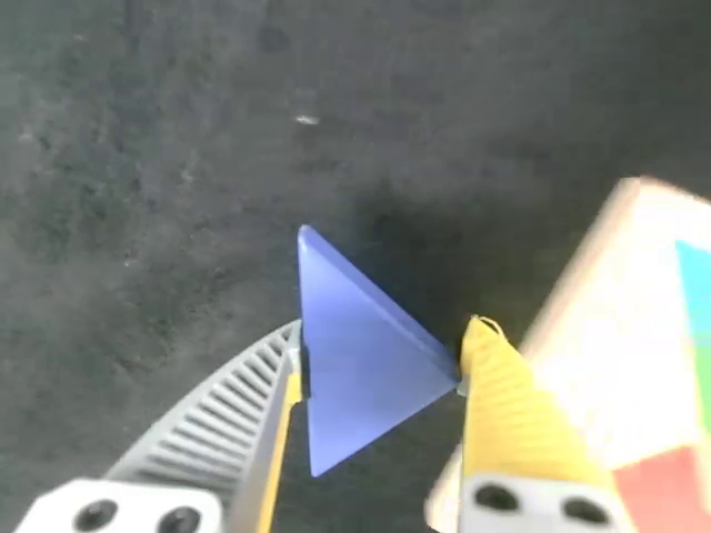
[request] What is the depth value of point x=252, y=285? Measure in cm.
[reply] roughly 13.3 cm
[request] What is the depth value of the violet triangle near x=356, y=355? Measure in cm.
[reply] roughly 11.4 cm
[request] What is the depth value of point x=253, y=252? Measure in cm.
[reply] roughly 12.9 cm
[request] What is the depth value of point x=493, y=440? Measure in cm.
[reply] roughly 8.8 cm
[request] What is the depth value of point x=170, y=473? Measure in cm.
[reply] roughly 8.0 cm
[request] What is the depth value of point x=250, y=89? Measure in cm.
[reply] roughly 11.3 cm
